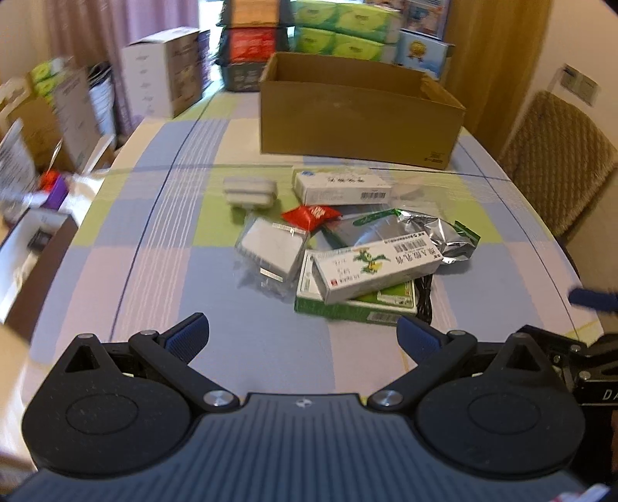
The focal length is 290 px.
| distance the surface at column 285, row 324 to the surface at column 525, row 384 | 23.7 centimetres. |
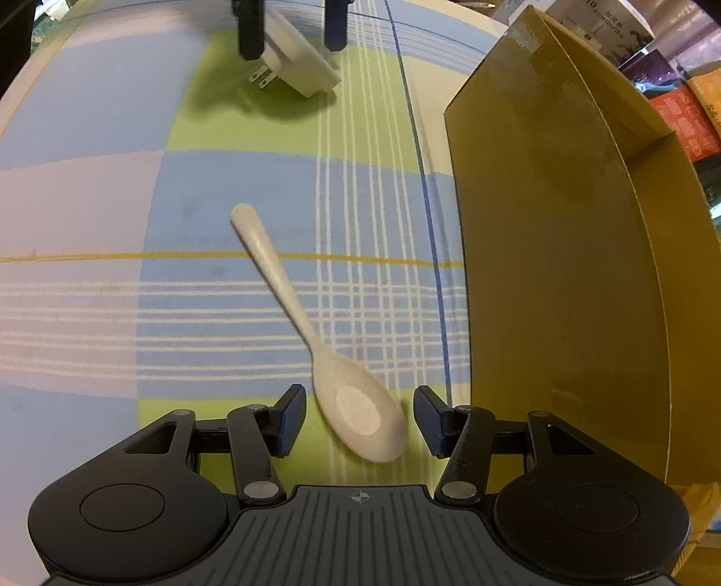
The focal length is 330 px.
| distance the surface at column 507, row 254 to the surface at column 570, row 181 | 5.4 centimetres. |
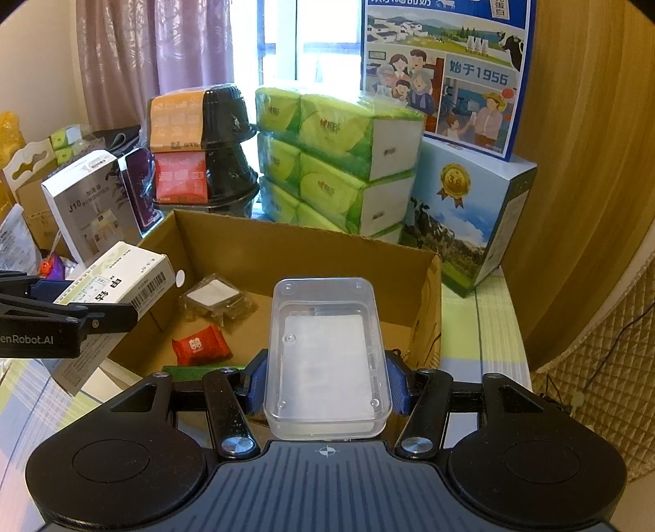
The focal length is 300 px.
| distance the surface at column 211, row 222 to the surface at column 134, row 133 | 132.3 centimetres. |
